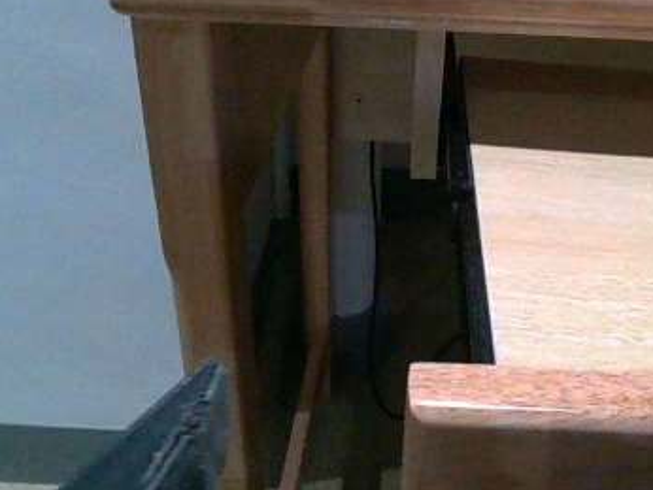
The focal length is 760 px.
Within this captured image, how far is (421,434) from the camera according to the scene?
0.187 meters

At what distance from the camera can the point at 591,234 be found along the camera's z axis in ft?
0.918

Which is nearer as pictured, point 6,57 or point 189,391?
point 189,391

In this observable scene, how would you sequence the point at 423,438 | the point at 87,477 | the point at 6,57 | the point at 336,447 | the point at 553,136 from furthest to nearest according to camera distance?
the point at 336,447, the point at 6,57, the point at 553,136, the point at 423,438, the point at 87,477

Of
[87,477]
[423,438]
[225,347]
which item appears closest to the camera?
[87,477]

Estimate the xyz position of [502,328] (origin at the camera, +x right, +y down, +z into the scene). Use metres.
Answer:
(0.055, 0.026, 0.231)

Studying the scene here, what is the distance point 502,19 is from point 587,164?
75 mm

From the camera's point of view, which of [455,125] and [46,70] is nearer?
[455,125]

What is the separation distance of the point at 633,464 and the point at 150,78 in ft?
0.880

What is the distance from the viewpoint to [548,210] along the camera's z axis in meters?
0.295

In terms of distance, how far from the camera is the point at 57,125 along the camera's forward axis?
69.9 cm

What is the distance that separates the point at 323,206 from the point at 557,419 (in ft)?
2.479

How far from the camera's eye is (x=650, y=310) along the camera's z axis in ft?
0.784

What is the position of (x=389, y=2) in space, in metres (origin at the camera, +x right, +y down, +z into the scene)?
(0.026, -0.100, 0.308)

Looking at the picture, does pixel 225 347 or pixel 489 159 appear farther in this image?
pixel 225 347

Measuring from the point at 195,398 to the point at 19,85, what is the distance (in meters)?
0.662

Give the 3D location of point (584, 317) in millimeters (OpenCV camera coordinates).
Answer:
(82, 23, 235)

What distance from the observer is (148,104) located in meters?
0.362

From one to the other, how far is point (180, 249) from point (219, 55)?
10.8cm

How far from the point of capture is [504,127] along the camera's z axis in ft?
1.188

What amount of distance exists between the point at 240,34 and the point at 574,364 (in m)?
0.248

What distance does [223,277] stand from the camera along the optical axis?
1.366 ft

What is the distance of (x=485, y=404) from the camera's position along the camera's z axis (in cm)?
18.5
